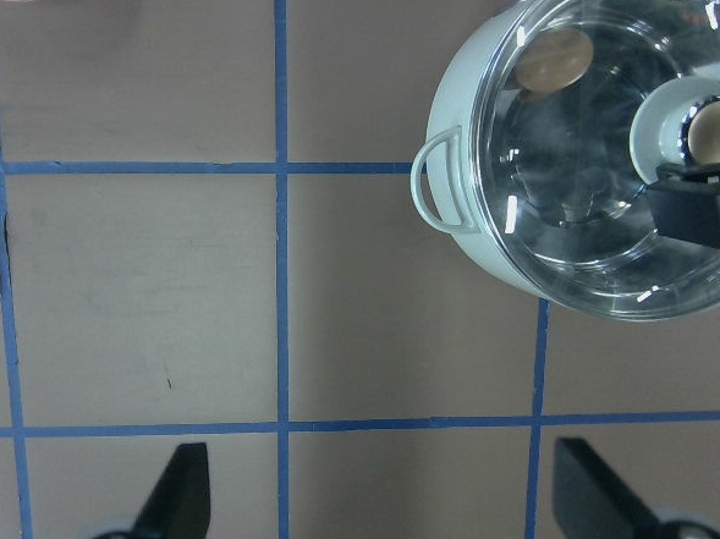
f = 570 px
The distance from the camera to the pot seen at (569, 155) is eighteen inches.
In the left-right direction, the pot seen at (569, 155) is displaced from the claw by seven inches to the right.
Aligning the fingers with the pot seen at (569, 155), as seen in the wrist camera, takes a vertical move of four inches up.
